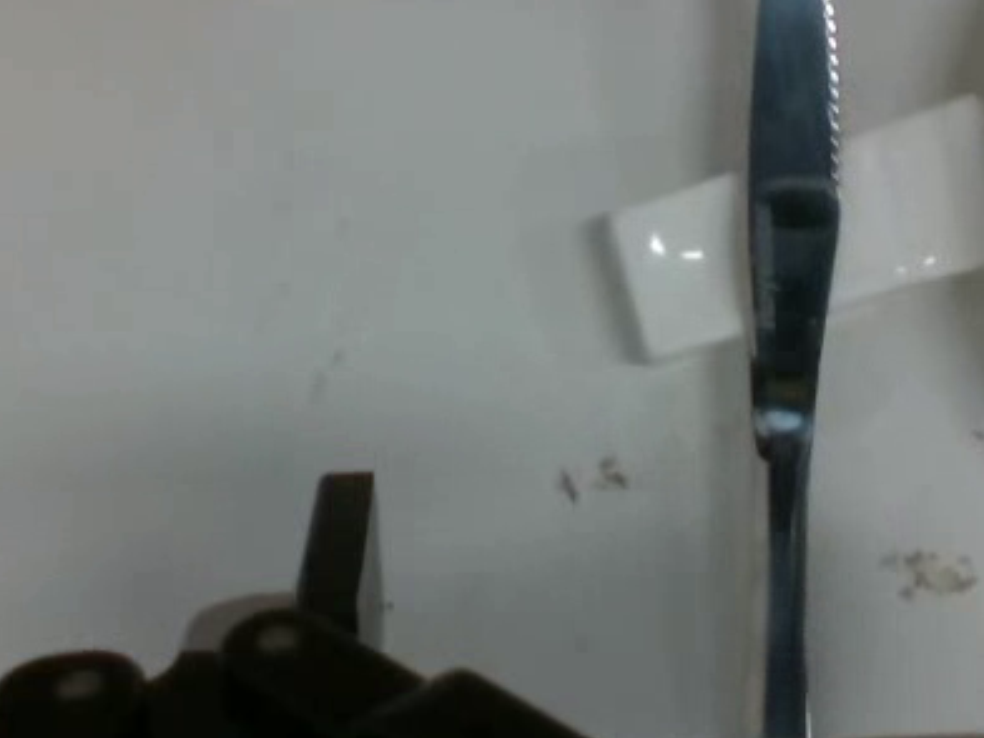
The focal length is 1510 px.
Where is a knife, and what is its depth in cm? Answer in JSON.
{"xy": [796, 66], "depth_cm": 28.8}
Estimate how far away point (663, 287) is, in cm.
29.4
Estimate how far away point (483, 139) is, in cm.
31.2
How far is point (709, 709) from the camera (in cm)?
29.8
